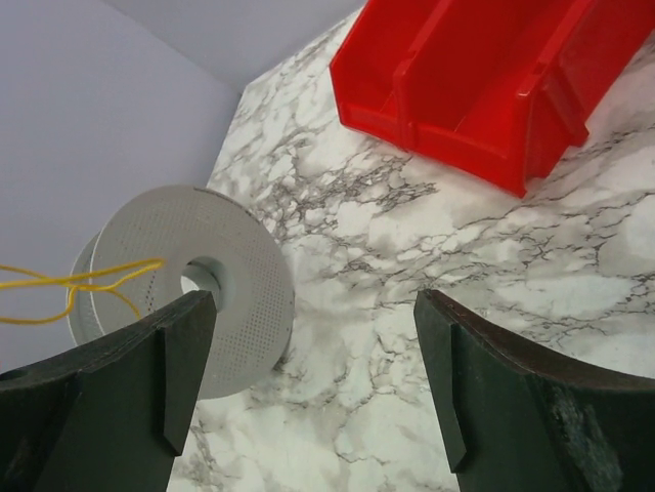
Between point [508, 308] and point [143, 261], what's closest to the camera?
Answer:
Point [508, 308].
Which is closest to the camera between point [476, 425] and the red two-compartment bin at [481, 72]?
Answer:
Point [476, 425].
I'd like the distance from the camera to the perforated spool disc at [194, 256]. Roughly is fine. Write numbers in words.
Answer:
Thirty-seven centimetres.
